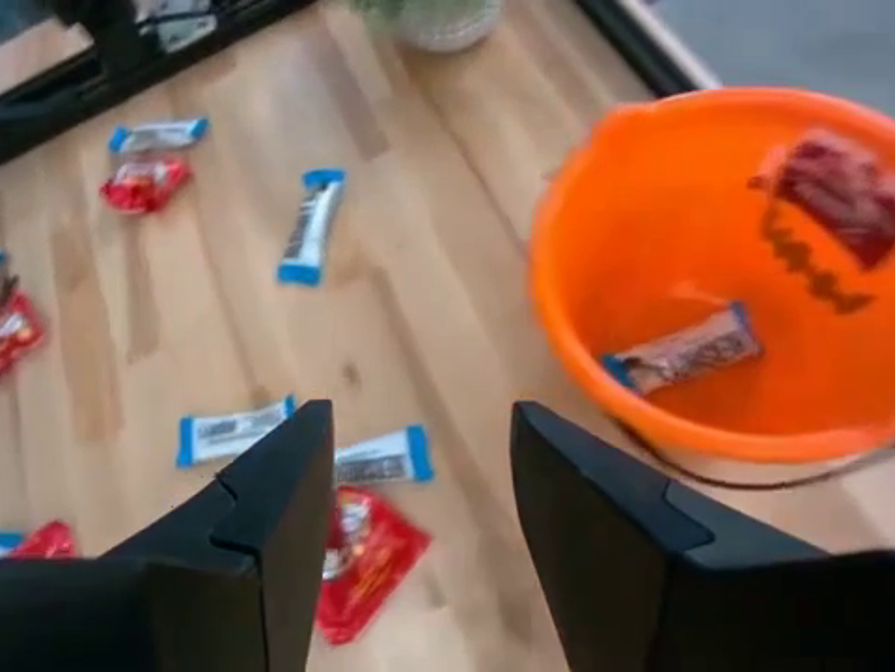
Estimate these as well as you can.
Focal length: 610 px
Is a finger opening of 10 centimetres wide enough for the red candy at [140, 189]? -> Yes
Toward which side of the frame must the red packet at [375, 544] be moved to get to the red candy? Say left or right. -> Left
To reach the red packet in this image, which way should the red candy go vertically? -> Down
